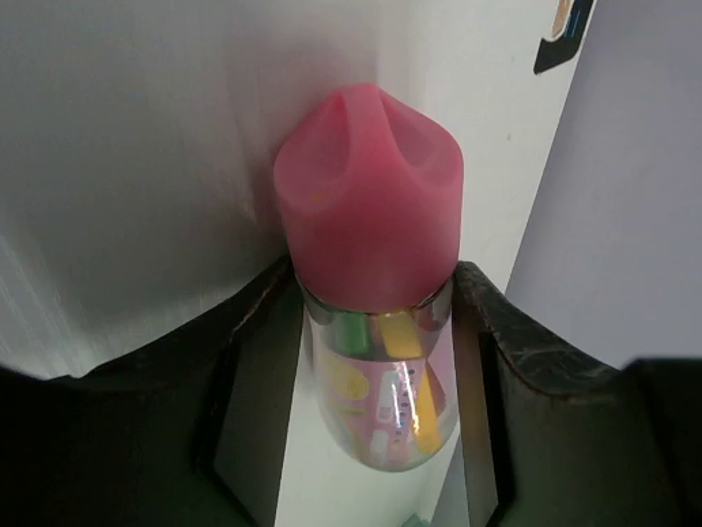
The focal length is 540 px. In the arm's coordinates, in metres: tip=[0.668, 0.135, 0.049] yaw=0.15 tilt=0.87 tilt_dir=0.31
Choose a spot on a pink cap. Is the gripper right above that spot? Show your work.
Pink cap: pixel (369, 214)
Going straight down, the gripper lands at: (332, 234)
Gap right in the image ≈ -0.016 m (measured parallel to the ground, though from here the point appears right of the landing spot)
Gap up in the image ≈ 0.040 m
Image right, in the arm's axes = (cos(yaw), sin(yaw)) = (cos(0.15), sin(0.15)) = (0.989, 0.149)
Image up, in the arm's axes = (-sin(yaw), cos(yaw)) = (-0.149, 0.989)
Move = gap right × image right + gap up × image up = -0.016 × (0.989, 0.149) + 0.040 × (-0.149, 0.989) = (-0.022, 0.037) m
Goal = tip + move = (0.668, 0.135) + (-0.022, 0.037) = (0.646, 0.172) m
Distance to move = √((-0.022)² + 0.037²) = 0.043 m
Lined up (within 0.02 m)? 0.043 ≥ 0.02, so no
